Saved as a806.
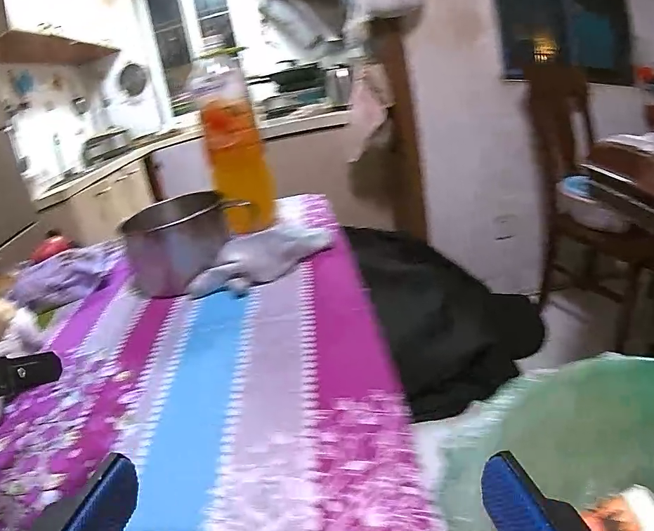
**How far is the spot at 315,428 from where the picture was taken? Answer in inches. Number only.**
10.5

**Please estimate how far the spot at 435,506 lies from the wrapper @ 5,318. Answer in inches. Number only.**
17.3

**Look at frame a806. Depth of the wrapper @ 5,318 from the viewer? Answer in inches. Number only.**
14.3

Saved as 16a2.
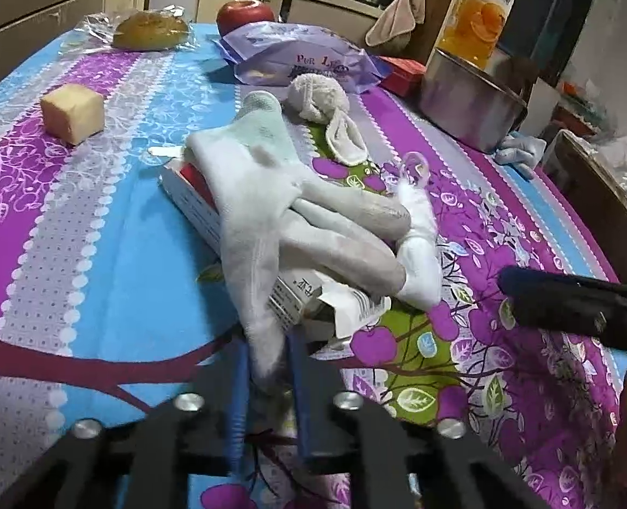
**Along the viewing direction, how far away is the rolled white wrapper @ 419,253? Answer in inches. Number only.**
6.5

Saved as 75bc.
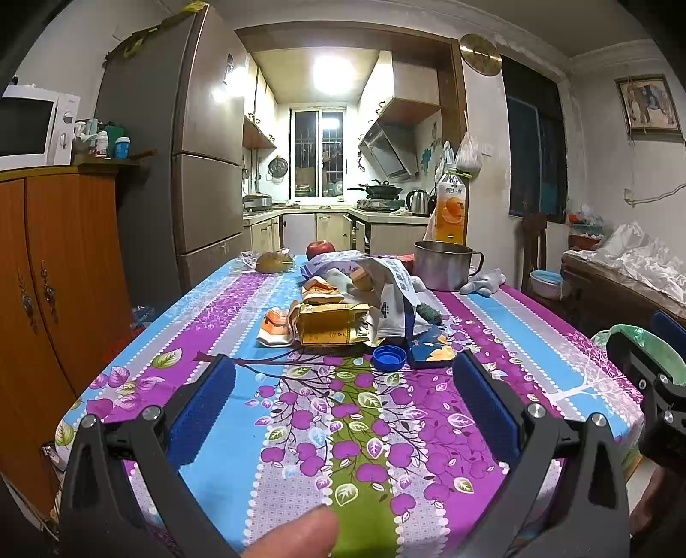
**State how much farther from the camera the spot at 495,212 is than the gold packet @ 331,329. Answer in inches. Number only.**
46.9

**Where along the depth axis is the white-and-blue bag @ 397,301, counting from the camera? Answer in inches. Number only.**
12.6

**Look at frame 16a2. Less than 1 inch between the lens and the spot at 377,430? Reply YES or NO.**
NO

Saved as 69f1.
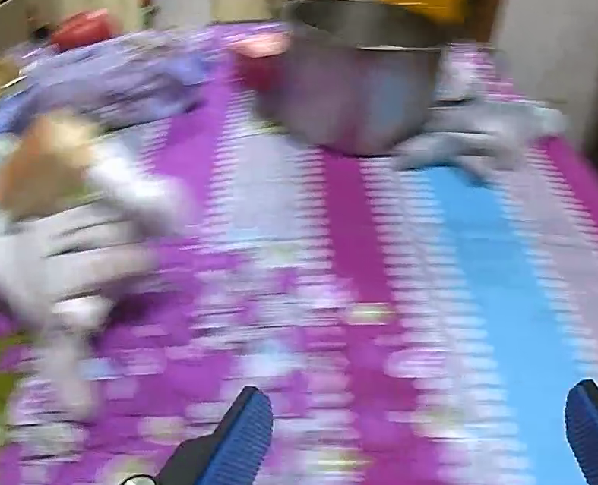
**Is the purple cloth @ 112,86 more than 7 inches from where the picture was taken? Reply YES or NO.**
YES

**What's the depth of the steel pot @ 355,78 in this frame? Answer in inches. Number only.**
11.8

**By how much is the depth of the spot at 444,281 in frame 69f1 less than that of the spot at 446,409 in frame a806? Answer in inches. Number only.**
37.4

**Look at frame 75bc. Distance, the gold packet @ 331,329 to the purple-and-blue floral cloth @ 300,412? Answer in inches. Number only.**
4.6

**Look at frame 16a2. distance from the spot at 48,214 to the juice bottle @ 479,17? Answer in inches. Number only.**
23.6

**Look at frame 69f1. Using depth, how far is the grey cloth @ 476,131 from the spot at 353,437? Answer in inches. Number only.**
9.3

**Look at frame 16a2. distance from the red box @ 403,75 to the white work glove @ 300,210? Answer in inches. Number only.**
14.1

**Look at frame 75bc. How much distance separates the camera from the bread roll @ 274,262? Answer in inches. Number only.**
25.9

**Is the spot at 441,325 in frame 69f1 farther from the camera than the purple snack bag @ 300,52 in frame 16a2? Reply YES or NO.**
NO

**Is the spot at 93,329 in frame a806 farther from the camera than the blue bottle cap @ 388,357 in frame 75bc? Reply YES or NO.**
YES

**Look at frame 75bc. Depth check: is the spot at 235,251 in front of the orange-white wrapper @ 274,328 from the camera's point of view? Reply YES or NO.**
NO

